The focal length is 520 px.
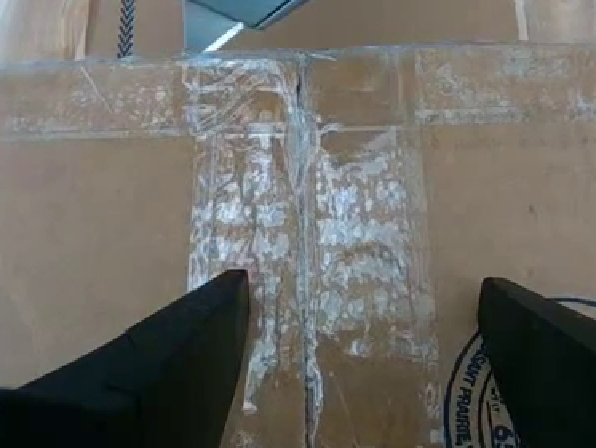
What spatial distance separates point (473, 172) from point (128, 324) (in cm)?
8.3

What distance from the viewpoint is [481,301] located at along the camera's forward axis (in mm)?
103

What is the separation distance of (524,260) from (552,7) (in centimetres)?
17.8

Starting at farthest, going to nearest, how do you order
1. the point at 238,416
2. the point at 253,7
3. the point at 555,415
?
the point at 253,7 > the point at 238,416 > the point at 555,415

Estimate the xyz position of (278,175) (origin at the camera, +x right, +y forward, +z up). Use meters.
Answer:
(-0.004, 0.120, 0.011)

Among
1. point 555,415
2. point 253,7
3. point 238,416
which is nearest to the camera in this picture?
point 555,415

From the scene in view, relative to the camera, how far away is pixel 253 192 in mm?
119

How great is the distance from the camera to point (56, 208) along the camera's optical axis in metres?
0.121

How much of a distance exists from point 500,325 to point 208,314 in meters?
0.053

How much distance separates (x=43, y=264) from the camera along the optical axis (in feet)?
0.382

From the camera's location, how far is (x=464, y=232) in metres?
0.113

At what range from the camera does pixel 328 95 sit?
12.7cm

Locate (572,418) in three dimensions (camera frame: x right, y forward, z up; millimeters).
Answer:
(39, 72, -28)

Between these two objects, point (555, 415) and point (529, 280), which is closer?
point (555, 415)

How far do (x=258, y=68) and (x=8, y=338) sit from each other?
0.084 m

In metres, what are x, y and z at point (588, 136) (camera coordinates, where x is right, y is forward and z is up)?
(0.069, 0.120, 0.021)

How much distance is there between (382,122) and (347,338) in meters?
0.052

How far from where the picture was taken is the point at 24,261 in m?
0.117

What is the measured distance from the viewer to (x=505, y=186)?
0.116 metres

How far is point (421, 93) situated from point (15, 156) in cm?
10.0

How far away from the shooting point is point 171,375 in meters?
0.067

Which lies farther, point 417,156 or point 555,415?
point 417,156

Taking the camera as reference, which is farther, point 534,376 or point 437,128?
point 437,128
